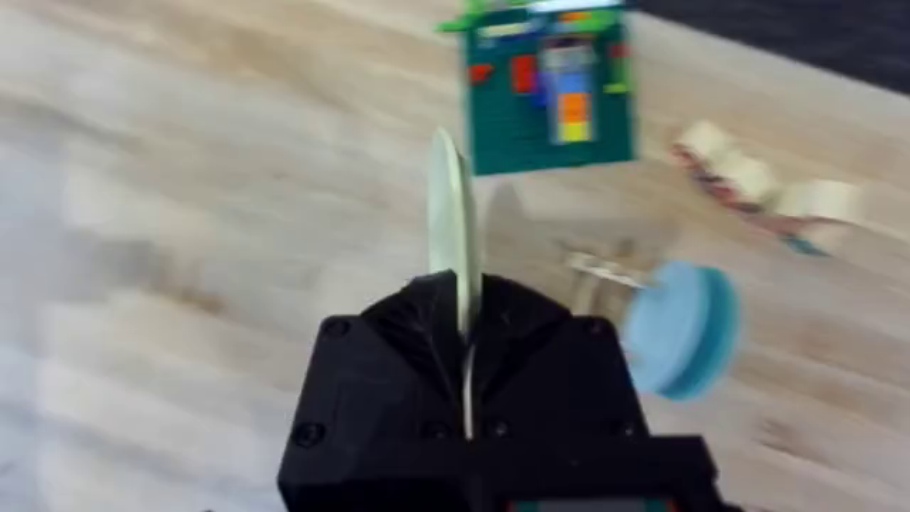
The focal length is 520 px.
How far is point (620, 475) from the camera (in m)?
0.100
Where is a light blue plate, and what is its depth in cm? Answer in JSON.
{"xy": [708, 363], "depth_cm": 38.3}
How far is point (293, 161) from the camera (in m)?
0.509
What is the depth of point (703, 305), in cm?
38.6
